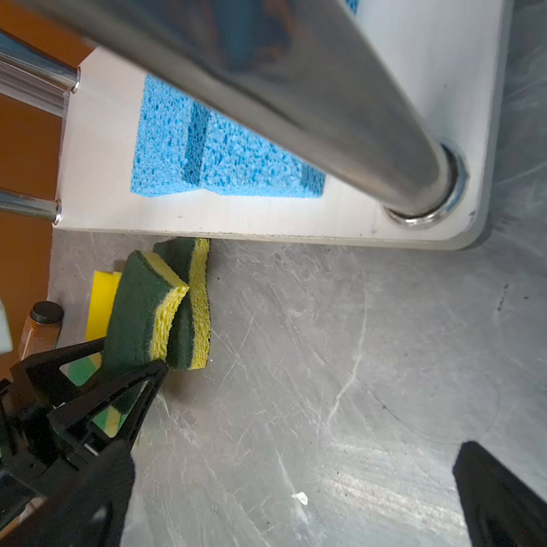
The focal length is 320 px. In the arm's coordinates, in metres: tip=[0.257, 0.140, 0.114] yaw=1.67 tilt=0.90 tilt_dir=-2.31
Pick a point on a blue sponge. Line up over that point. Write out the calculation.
Blue sponge: pixel (183, 161)
Going straight down, the gripper lands at: (417, 398)
Offset right in the image ≈ -0.106 m
Offset up in the image ≈ 0.130 m
Image right, in the arm's axes = (cos(yaw), sin(yaw)) = (cos(1.67), sin(1.67)) = (-0.099, 0.995)
Image up, in the arm's axes = (-sin(yaw), cos(yaw)) = (-0.995, -0.099)
Move = offset right × image right + offset up × image up = -0.106 × (-0.099, 0.995) + 0.130 × (-0.995, -0.099) = (-0.119, -0.118) m
Goal = tip + move = (0.257, 0.140) + (-0.119, -0.118) = (0.138, 0.022) m
Distance to move = √((-0.119)² + (-0.118)²) = 0.168 m
Lined up to begin with (within 0.02 m)? 0.168 ≥ 0.02, so no
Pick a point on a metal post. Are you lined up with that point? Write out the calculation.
Metal post: pixel (25, 204)
Going straight down, the gripper lands at: (417, 398)
Offset right in the image ≈ -0.410 m
Offset up in the image ≈ 0.171 m
Image right, in the arm's axes = (cos(yaw), sin(yaw)) = (cos(1.67), sin(1.67)) = (-0.099, 0.995)
Image up, in the arm's axes = (-sin(yaw), cos(yaw)) = (-0.995, -0.099)
Move = offset right × image right + offset up × image up = -0.410 × (-0.099, 0.995) + 0.171 × (-0.995, -0.099) = (-0.130, -0.425) m
Goal = tip + move = (0.257, 0.140) + (-0.130, -0.425) = (0.127, -0.285) m
Distance to move = √((-0.130)² + (-0.425)²) = 0.444 m
Lined up (within 0.02 m)? 0.444 ≥ 0.02, so no
